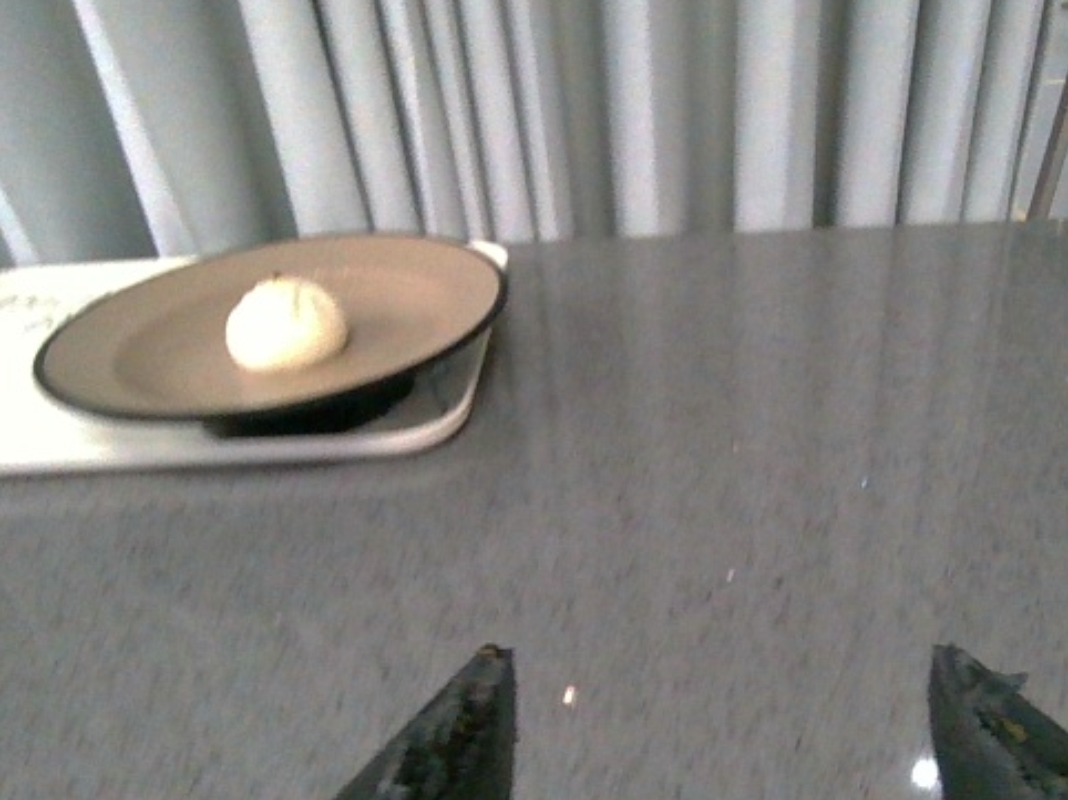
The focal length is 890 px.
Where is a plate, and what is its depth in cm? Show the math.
Position in the image: (140, 353)
Edges: (39, 381), (503, 282)
Apparent size = √((503 - 39)² + (381 - 282)²) = 474 px
Real size ≈ 22.2 cm
Distance from the camera = focal length · real size / apparent size = 890 · 22.2 / 474 = 41.7 cm
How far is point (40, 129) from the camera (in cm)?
63.7
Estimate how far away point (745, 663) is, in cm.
30.0
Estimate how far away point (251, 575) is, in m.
0.355
